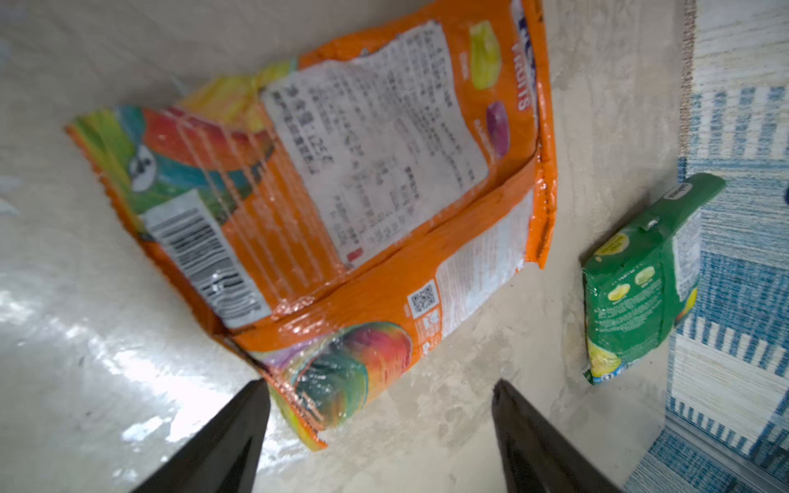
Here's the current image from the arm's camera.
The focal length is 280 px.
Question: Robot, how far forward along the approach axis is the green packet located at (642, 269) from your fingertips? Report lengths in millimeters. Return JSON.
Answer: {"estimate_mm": 113}

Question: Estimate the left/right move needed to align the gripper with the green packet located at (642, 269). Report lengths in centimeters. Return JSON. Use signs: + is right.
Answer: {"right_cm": 20.3}

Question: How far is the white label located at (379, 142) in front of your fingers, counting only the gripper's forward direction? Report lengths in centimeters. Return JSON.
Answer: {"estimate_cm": 2.2}

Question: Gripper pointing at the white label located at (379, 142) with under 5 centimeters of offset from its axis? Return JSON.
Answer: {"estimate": false}

